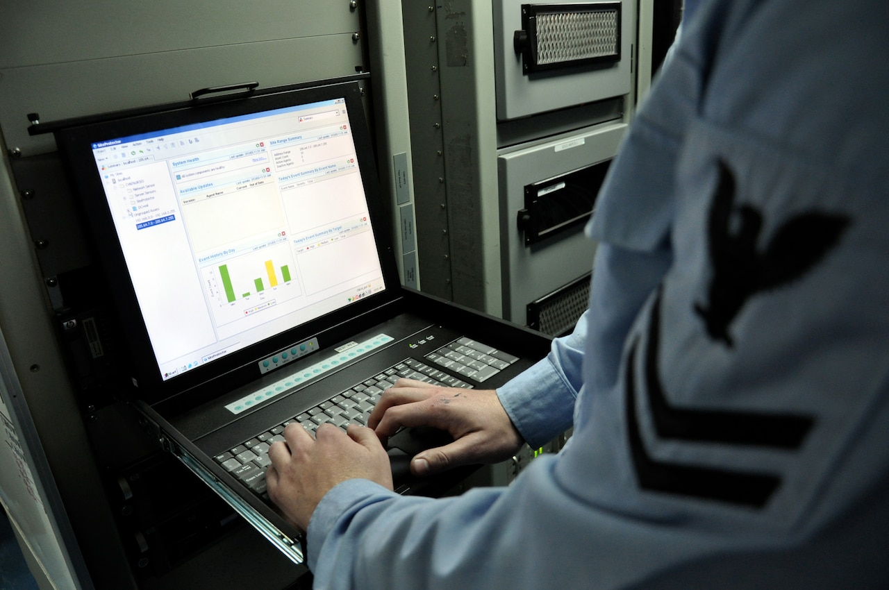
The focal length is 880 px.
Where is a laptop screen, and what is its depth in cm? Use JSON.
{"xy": [237, 221], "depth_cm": 117.4}
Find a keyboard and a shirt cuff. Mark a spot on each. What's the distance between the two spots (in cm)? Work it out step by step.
Keyboard: at (364, 402), depth ≈ 112.3 cm
Shirt cuff: at (339, 511), depth ≈ 83.4 cm
Gap in the image plane ≈ 6.9 cm
Depth gap = 112.3 - 83.4 = 28.9 cm
Distance = √(gap in the image plane² + depth gap²) = √(6.9² + 28.9²) = 29.7 cm
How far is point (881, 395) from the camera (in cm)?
54.7
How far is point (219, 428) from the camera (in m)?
1.111
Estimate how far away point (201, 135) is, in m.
1.140
